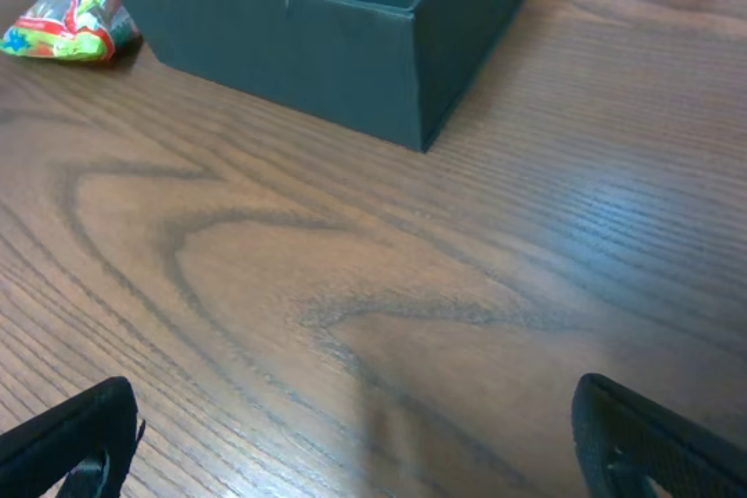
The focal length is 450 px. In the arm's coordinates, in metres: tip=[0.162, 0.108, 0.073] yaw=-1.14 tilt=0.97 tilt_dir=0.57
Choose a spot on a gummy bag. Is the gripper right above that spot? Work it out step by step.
Gummy bag: pixel (69, 29)
Going straight down, the gripper lands at: (392, 453)
Error right in the image ≈ -0.207 m
Error up in the image ≈ 0.266 m
Image right, in the arm's axes = (cos(yaw), sin(yaw)) = (cos(-1.14), sin(-1.14)) = (0.418, -0.909)
Image up, in the arm's axes = (-sin(yaw), cos(yaw)) = (0.909, 0.418)
Move = error right × image right + error up × image up = -0.207 × (0.418, -0.909) + 0.266 × (0.909, 0.418) = (0.155, 0.299) m
Goal = tip + move = (0.162, 0.108) + (0.155, 0.299) = (0.317, 0.407) m
Length of the move = √(0.155² + 0.299²) = 0.337 m
Lined up (within 0.02 m)? 0.337 ≥ 0.02, so no
